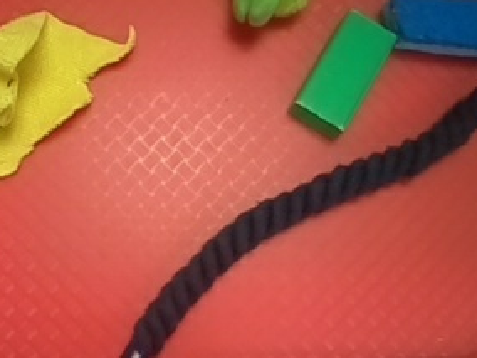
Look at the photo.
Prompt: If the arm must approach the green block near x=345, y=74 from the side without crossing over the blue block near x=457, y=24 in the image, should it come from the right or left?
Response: Left.

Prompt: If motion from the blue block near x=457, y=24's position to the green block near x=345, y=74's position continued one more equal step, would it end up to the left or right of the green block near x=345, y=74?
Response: Left.

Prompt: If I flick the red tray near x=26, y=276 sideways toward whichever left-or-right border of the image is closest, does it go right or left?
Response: Left.

